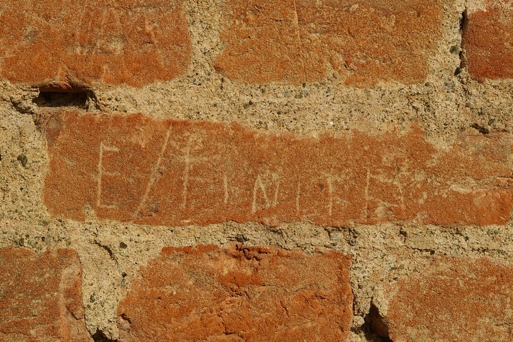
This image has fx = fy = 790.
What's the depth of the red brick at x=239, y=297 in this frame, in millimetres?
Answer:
413 millimetres from the camera.
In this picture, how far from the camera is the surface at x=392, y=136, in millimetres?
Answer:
414 millimetres, roughly.
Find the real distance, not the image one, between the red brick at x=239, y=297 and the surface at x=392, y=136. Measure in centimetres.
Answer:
11.6 centimetres
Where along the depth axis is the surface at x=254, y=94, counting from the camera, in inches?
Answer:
Around 16.3 inches.
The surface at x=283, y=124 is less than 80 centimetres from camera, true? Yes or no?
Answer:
yes
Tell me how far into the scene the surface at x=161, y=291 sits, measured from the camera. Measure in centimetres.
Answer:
It's about 41.1 centimetres away.
